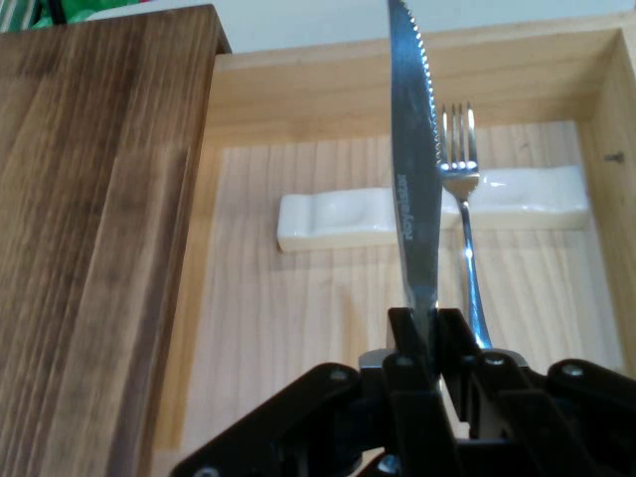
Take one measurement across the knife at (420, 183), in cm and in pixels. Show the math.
True span ≈ 1.3 cm
Endpoints: (393, 185), (440, 183)
Span in pixels = √((440 − 393)² + (185 − 183)²) = 47 px
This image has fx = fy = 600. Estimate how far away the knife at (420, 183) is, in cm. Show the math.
Distance = focal length × true span / span in pixels = 600 × 1.3 / 47 = 16.6 cm
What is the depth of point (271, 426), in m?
0.114
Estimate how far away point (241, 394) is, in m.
0.413
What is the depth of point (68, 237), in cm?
36.3
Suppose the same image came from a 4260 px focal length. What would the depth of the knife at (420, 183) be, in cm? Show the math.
Distance = focal length × true span / span in pixels = 4260 × 1.3 / 47 = 117.8 cm
